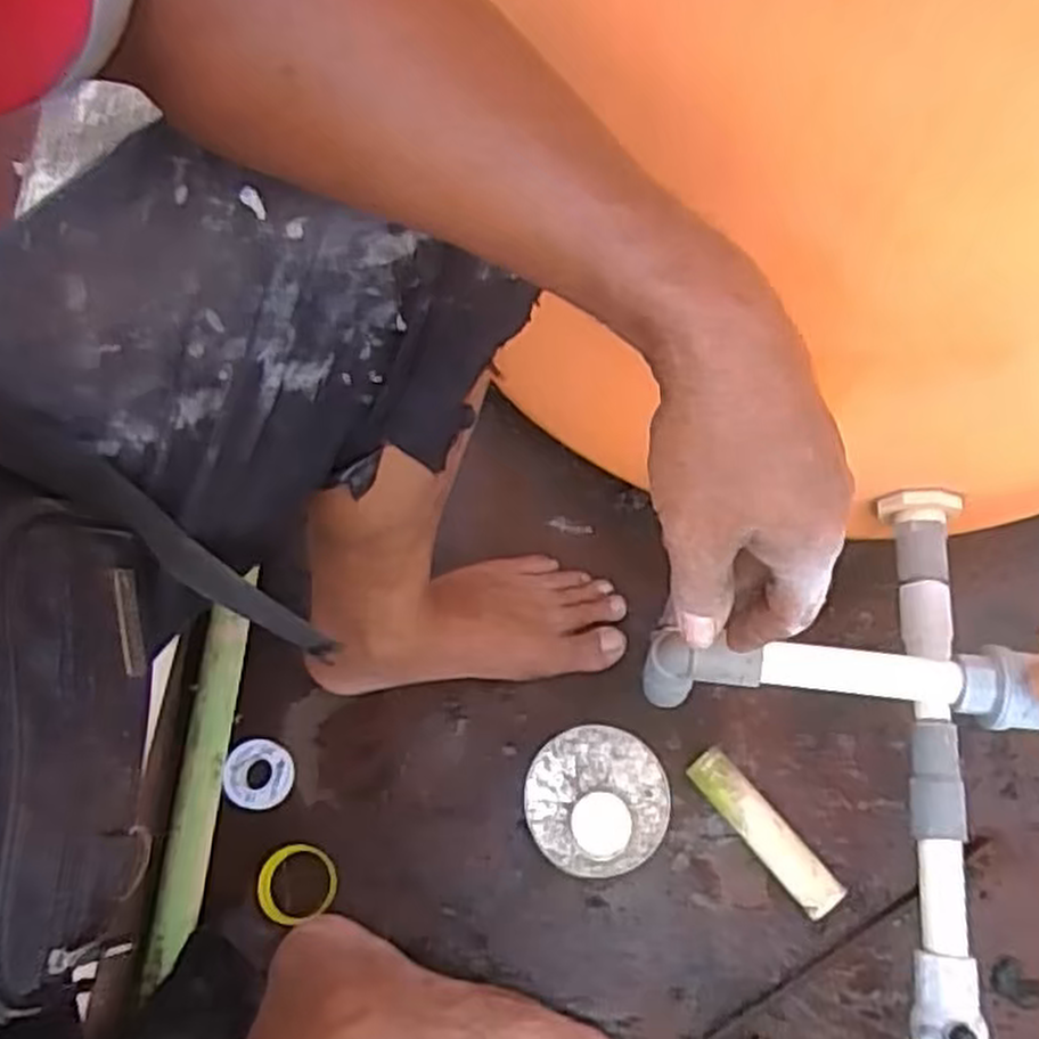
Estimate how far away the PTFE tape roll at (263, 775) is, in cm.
72.4
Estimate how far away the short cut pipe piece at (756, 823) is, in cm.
68.2
